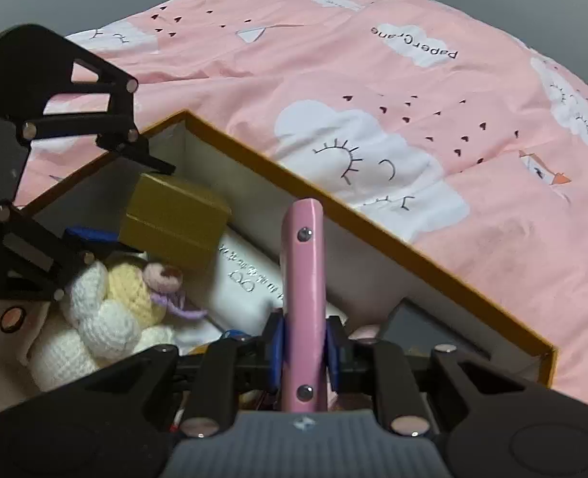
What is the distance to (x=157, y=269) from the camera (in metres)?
0.20

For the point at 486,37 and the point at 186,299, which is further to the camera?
the point at 486,37

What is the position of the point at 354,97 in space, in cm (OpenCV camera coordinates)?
(6.9, -16.4, 39.0)

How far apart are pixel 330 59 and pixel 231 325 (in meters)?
0.43

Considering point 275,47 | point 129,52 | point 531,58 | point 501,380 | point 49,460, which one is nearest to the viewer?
point 49,460

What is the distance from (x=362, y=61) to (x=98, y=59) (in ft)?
1.53

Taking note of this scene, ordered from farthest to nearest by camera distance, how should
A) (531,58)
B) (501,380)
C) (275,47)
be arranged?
(531,58) → (275,47) → (501,380)

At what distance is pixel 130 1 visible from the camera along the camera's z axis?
1102 millimetres

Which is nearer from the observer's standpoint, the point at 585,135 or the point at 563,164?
the point at 563,164

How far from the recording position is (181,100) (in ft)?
1.09

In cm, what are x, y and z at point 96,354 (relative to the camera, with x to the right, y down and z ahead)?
(-11.2, 6.5, 17.5)

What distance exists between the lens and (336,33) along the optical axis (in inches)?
21.32

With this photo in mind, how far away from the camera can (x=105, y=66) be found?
0.14 m

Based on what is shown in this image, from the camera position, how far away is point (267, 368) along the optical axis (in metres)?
0.10

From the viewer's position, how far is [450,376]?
7.4 cm

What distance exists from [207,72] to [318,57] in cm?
17.4

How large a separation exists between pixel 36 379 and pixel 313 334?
0.583 ft

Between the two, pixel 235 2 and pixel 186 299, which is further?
pixel 235 2

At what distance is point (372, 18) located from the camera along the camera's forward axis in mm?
588

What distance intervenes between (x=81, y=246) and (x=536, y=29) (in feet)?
6.41

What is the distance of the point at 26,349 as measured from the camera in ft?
0.56

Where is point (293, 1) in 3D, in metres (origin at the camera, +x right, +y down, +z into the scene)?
(-0.006, -0.512, 0.656)

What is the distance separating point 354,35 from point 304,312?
57.1cm
